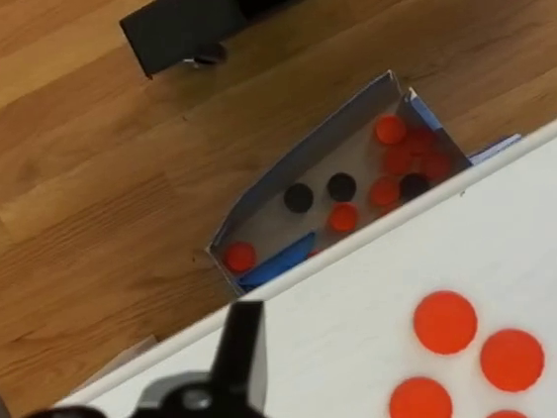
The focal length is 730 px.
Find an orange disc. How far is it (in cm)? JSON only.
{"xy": [444, 320], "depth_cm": 36.2}
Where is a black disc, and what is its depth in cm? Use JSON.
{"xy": [343, 186], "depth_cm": 78.3}
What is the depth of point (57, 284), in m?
1.002
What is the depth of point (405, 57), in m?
0.980
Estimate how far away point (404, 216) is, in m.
0.367
